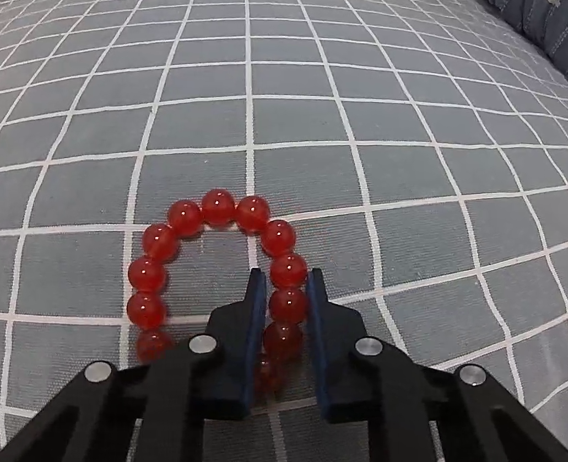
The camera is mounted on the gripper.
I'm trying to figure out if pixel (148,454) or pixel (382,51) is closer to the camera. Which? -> pixel (148,454)
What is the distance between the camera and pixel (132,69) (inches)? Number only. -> 6.8
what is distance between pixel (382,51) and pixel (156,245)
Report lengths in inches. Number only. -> 8.2
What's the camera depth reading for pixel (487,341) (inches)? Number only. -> 4.6
